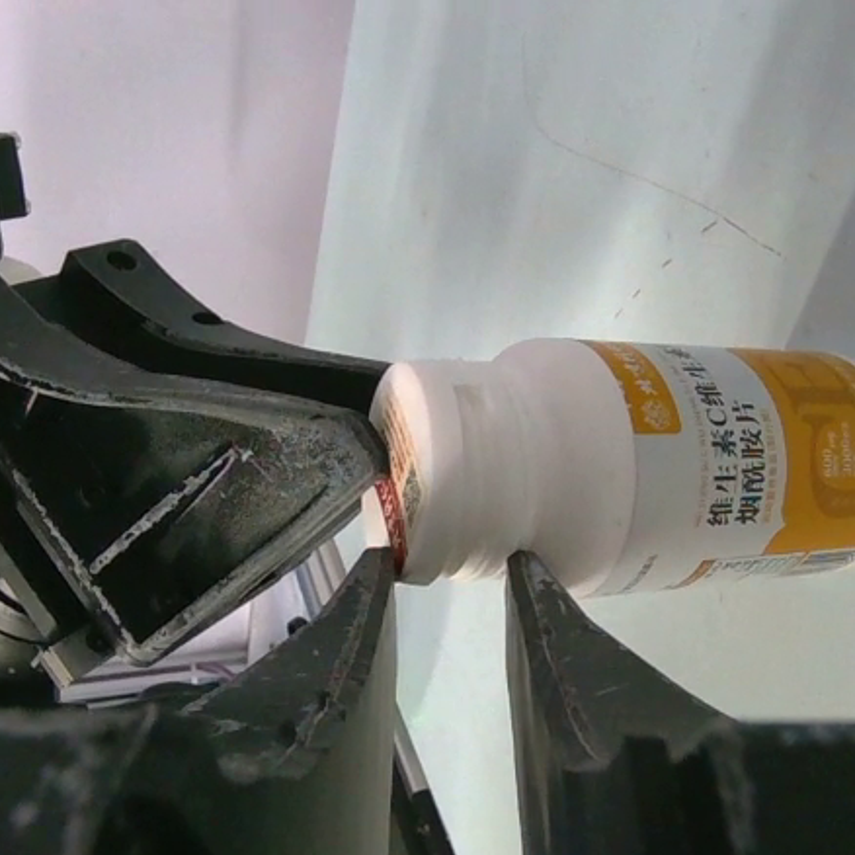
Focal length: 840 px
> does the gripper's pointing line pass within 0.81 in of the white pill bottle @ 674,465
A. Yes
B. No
B. No
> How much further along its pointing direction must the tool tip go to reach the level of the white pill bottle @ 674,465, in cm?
1.3 cm
